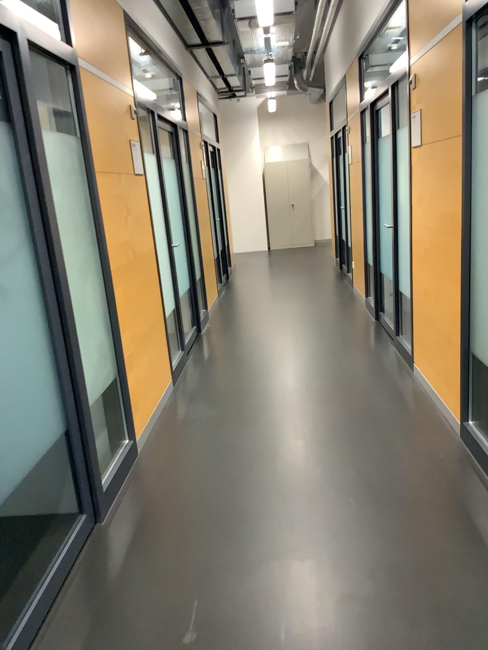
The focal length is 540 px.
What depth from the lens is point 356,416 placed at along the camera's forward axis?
3309mm

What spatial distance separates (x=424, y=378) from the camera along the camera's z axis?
335cm

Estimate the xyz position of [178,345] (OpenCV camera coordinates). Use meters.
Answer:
(-0.55, 0.23, 4.60)

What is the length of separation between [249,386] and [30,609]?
90.2 inches

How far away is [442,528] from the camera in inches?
86.7

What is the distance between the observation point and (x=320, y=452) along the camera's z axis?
2912mm

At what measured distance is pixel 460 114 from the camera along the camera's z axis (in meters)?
2.51

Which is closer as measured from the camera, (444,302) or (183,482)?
(183,482)

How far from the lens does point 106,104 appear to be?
297 centimetres

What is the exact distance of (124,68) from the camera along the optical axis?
3418 millimetres

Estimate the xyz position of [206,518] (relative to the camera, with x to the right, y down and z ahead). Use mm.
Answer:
(-166, 899, 2418)

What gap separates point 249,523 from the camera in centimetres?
235

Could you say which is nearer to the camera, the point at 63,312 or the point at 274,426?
the point at 63,312

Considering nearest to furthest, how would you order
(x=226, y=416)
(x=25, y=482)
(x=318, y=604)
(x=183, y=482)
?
(x=318, y=604) < (x=25, y=482) < (x=183, y=482) < (x=226, y=416)

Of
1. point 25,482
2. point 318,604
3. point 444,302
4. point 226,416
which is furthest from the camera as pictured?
point 226,416

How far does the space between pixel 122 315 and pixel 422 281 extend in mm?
1779

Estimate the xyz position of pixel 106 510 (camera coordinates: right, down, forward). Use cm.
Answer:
(-64, 90, 253)

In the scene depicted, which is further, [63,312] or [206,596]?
[63,312]

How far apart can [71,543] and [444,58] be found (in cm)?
288

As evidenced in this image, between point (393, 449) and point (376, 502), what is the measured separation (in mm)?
518

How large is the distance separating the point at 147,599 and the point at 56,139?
1.92 m

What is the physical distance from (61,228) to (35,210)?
0.27m

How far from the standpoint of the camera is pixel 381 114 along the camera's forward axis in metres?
4.69
